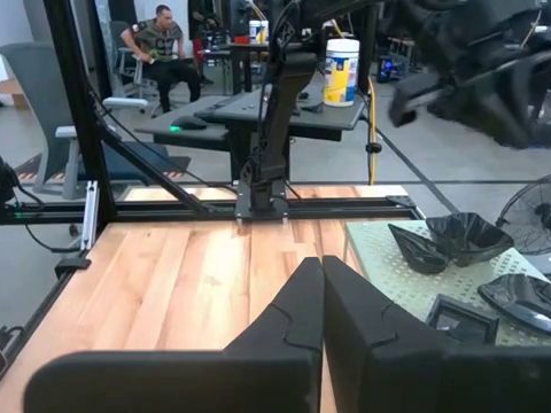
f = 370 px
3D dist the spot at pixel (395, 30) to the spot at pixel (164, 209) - 0.632 m
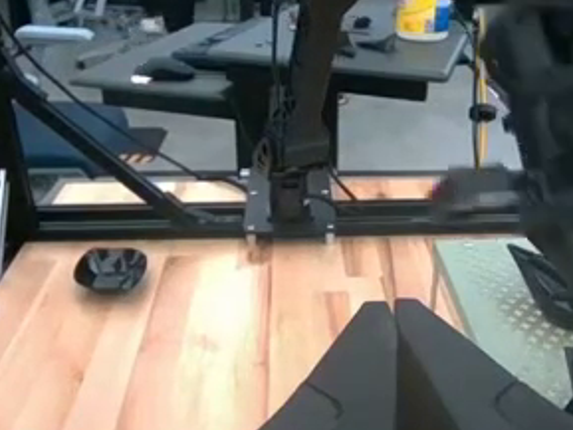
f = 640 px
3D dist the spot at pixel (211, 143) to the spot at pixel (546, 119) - 2.788 m
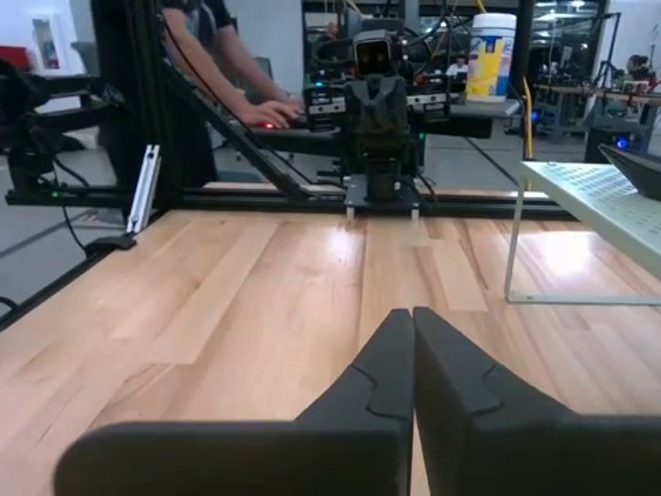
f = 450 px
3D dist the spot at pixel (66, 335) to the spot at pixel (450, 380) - 0.434 m
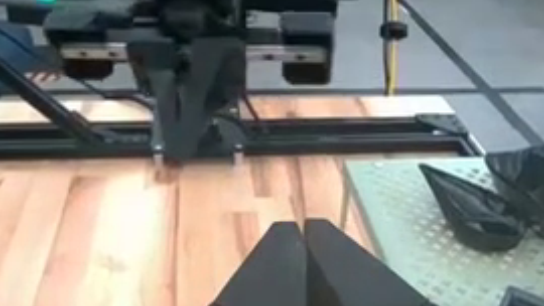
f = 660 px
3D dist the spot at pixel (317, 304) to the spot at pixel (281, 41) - 0.345 m
